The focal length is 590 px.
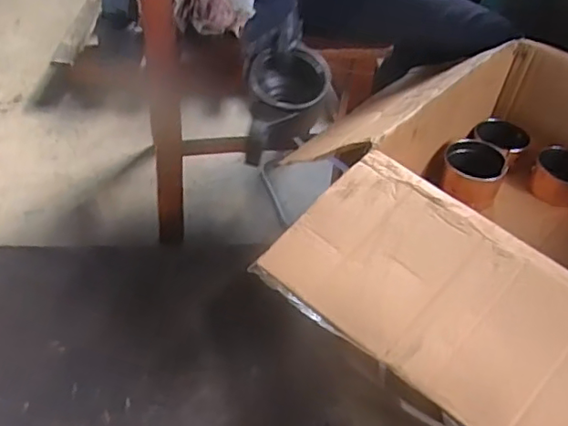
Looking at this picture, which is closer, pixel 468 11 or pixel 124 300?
pixel 124 300

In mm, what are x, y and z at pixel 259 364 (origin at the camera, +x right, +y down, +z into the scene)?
(-39, 241, 938)

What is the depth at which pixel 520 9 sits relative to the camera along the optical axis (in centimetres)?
142.0

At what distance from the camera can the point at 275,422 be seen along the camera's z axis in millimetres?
852

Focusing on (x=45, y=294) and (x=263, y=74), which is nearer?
(x=263, y=74)

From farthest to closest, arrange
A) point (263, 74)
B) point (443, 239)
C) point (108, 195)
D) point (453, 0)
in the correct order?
point (108, 195) > point (453, 0) > point (263, 74) > point (443, 239)

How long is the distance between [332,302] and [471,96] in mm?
579

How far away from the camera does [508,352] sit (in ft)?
2.07

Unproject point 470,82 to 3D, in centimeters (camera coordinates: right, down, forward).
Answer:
(32.9, -22.9, 103.8)

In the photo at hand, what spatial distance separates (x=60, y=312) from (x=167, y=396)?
0.24 meters

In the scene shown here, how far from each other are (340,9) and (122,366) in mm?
722

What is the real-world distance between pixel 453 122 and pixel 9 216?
3.227 ft

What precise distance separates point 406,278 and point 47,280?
2.137 feet

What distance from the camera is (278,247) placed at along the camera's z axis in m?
0.74

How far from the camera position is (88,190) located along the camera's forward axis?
1.44 m

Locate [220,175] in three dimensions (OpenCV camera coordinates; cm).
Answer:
(-16.3, -9.6, 150.8)

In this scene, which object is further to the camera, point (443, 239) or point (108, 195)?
point (108, 195)

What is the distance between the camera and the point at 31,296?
995 mm

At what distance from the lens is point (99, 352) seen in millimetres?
923

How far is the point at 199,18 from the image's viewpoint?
1092mm

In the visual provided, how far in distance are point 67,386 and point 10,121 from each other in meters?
1.05

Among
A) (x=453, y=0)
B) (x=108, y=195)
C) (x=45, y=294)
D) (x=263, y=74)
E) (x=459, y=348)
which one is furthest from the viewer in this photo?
(x=108, y=195)

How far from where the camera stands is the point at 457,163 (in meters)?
1.07
